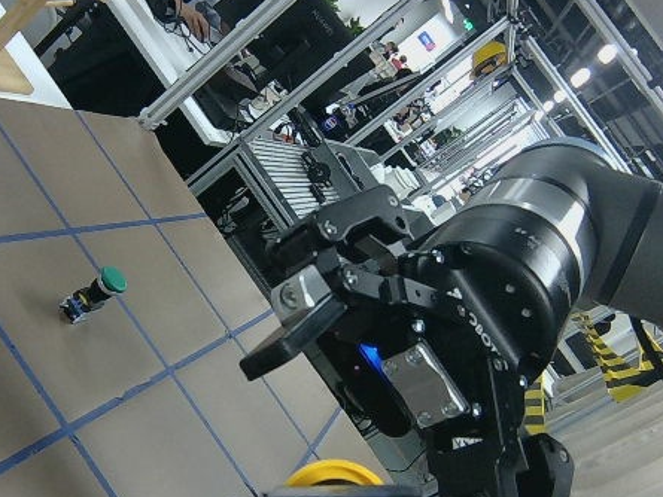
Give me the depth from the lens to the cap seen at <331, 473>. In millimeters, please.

209

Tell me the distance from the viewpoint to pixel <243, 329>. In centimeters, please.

122.1

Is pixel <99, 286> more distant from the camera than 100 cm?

no

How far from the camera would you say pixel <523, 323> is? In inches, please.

11.2

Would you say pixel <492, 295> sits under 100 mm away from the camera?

no

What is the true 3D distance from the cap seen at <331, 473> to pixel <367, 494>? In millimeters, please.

77

